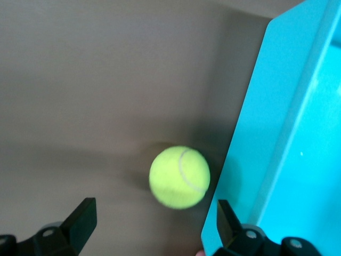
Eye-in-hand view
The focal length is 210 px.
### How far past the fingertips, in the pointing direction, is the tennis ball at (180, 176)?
Approx. 5.2 centimetres

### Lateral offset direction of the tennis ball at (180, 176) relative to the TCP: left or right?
Right

